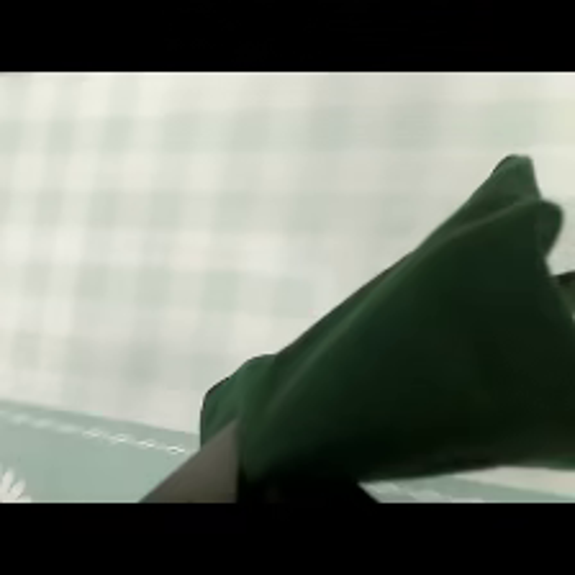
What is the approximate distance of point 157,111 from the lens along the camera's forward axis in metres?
0.628

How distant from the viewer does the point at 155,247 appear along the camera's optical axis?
61.9 centimetres

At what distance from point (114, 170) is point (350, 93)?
267 millimetres

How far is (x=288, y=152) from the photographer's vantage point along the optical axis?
563 mm

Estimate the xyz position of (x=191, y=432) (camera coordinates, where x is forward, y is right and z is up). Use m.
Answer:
(0.585, -0.058, -0.113)

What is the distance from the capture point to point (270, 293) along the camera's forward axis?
1.844 ft

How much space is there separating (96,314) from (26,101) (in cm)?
28.1

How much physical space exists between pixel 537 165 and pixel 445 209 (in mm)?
76

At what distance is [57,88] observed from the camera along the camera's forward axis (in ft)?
2.257

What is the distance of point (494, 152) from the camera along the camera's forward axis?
0.486 meters

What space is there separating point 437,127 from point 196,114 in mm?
244

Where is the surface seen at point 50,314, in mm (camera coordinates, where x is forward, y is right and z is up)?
(668, -227, 6)

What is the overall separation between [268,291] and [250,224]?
0.227ft

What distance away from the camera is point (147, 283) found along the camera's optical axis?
619 millimetres

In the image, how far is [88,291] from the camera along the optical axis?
64.9 cm

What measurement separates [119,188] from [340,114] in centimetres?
25.1

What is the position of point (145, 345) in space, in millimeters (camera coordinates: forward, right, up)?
(615, -109, -27)

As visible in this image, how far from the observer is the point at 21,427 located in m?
0.673
